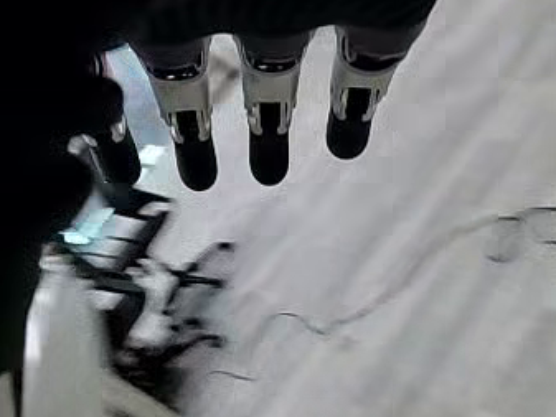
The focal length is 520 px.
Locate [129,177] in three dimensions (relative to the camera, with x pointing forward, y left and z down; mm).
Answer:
(160, 46, -10)

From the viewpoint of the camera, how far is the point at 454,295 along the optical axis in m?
1.22

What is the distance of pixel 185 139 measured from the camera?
178 millimetres

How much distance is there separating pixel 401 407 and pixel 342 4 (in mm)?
1162

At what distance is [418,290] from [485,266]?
0.18 meters

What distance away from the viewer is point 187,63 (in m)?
0.12

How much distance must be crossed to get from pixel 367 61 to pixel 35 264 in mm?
87

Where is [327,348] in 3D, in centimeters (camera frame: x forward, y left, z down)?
(143.8, -13.7, 39.1)

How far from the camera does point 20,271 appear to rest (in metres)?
0.06

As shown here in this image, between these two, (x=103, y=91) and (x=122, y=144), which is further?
(x=122, y=144)

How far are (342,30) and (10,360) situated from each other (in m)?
0.09

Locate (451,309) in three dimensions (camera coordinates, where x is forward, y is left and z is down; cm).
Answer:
(119.8, -39.5, 23.1)

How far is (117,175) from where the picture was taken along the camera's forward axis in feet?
0.51

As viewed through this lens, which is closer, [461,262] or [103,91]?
[103,91]

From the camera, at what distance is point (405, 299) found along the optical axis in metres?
1.34

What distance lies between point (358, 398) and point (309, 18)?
4.131ft

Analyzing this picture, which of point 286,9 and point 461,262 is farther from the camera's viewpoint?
point 461,262

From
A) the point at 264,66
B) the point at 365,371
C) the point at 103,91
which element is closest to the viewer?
the point at 103,91

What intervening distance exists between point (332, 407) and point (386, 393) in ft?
0.55

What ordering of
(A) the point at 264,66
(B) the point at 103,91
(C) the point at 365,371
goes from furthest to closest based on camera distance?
(C) the point at 365,371 > (A) the point at 264,66 > (B) the point at 103,91

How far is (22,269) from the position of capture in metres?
0.06

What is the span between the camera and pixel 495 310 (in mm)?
1100

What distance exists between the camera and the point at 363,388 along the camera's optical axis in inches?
48.23
